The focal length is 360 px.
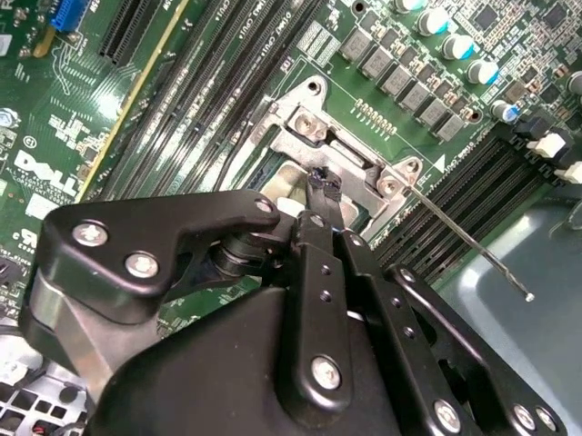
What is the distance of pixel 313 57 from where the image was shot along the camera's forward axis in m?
0.138

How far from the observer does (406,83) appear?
13.7 cm

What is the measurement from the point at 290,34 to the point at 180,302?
0.141 metres

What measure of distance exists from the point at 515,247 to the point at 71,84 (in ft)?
0.691

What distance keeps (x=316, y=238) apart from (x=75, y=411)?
228 mm

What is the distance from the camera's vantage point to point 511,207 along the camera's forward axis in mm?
168

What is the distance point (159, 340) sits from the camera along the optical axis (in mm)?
68

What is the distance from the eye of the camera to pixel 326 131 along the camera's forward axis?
151 mm

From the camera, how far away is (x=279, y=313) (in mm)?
81

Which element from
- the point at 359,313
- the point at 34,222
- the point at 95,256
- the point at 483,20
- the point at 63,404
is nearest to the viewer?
the point at 95,256

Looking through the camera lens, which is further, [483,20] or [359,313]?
[483,20]

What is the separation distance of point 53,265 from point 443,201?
152 millimetres

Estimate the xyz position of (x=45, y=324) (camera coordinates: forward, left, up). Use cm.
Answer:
(7.1, 4.9, -2.2)

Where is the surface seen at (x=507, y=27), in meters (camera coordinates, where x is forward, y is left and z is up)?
(0.135, -0.083, 0.072)

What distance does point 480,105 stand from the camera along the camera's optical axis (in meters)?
0.149

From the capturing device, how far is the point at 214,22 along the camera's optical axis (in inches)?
5.11

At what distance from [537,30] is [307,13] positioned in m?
0.089

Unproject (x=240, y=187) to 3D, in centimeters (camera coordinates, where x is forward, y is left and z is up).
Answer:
(16.0, 2.2, 1.3)

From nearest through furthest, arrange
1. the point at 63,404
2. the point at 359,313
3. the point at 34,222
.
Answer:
the point at 359,313 → the point at 34,222 → the point at 63,404

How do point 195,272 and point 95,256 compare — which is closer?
point 95,256

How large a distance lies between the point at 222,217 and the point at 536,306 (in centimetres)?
14.0

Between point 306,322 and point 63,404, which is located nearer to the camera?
point 306,322

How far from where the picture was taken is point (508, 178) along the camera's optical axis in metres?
0.160
